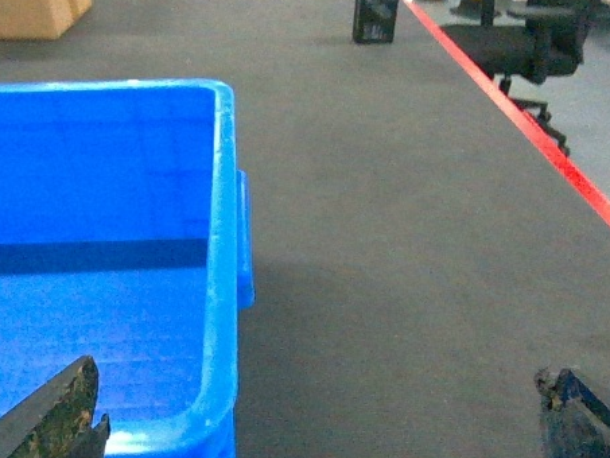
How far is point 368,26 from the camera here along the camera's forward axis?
1076mm

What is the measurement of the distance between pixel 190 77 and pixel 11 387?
0.657 m

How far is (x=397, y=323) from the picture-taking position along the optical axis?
481 millimetres

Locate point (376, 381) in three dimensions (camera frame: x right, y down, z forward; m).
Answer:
(0.056, 0.121, 0.427)

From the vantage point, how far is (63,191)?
18.92 inches

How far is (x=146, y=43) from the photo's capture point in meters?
1.057

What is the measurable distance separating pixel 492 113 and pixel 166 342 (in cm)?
64.2

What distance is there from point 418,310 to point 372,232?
0.125 meters

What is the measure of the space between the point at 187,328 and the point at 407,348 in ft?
0.609

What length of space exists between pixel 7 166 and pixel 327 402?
339mm

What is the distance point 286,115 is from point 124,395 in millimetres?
539

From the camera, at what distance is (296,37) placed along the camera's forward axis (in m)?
1.118

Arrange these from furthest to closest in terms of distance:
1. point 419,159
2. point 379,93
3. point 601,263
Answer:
point 379,93, point 419,159, point 601,263

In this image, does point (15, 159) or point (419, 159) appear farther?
point (419, 159)

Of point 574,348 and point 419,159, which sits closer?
point 574,348

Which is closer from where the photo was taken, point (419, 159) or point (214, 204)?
point (214, 204)

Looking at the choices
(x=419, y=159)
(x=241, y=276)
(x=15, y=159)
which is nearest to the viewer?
(x=241, y=276)

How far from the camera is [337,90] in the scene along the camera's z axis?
0.910 meters

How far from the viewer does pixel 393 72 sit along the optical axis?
982mm

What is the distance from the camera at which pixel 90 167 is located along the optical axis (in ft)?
1.535

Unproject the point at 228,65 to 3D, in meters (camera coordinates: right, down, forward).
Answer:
(-0.140, -0.295, 0.980)

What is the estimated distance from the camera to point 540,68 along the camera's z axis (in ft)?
7.404

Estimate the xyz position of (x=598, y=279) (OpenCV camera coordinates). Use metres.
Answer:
(0.285, 0.050, 0.545)
